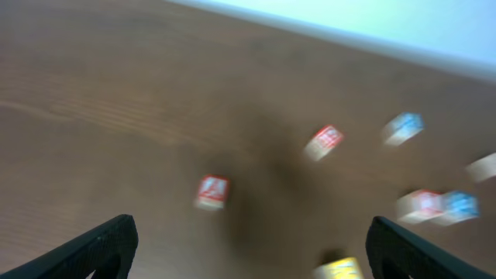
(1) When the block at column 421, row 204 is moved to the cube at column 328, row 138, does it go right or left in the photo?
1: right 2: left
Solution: 2: left
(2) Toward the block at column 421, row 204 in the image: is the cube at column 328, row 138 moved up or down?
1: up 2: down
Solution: 2: down
